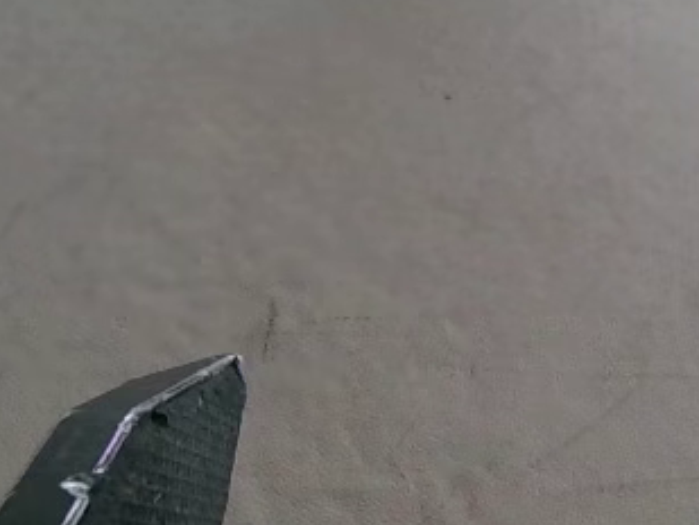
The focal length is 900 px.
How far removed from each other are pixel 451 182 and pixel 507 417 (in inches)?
2.05

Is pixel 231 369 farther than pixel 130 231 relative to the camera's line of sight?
No

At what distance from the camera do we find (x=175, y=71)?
0.191 m

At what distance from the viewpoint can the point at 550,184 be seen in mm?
171

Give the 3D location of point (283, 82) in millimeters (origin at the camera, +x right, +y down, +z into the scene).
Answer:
(-13, -37, 189)

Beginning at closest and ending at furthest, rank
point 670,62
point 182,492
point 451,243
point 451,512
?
point 182,492
point 451,512
point 451,243
point 670,62

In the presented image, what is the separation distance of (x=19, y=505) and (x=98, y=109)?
0.125 meters

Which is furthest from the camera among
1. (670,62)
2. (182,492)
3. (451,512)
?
(670,62)

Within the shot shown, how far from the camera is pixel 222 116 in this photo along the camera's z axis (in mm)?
183

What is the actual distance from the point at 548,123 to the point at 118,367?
9.7 centimetres

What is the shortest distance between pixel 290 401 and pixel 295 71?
0.080 metres

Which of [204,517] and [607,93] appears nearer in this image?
[204,517]

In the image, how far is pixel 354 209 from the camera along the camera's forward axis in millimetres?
167

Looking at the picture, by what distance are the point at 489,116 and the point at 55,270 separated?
0.287ft

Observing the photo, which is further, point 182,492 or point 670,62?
point 670,62

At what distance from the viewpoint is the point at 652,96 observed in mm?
188

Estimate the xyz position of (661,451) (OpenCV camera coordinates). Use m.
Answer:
(0.049, 0.030, 0.134)

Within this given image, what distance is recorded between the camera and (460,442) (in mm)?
136

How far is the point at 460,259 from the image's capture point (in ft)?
0.524

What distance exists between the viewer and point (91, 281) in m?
0.156

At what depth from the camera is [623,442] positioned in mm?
135

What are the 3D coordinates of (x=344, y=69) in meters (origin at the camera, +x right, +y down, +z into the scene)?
(-0.001, -0.041, 0.192)
